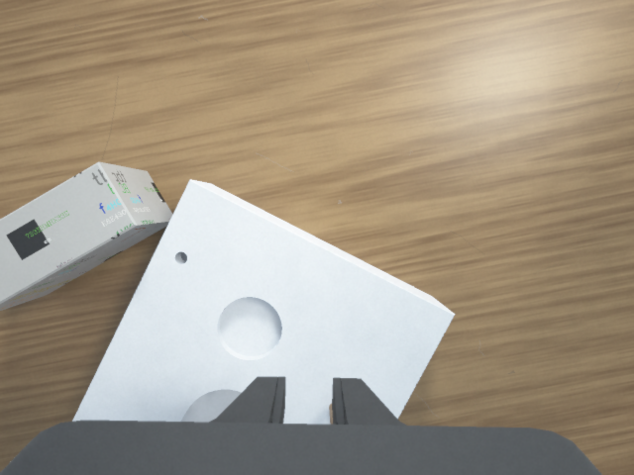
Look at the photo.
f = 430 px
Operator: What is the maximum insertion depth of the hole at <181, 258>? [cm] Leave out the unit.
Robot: 0.9
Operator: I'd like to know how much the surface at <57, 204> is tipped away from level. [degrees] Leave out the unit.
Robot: 0
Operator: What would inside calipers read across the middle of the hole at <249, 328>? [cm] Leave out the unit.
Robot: 2.9
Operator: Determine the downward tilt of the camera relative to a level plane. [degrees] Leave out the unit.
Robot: 85
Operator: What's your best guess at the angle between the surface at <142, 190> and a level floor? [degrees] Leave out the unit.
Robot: 90
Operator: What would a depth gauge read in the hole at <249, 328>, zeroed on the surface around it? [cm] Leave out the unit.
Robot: 0.5
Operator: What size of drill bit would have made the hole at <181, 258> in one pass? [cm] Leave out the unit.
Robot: 0.6
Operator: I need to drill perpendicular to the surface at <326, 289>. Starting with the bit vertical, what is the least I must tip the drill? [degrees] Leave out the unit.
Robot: 0
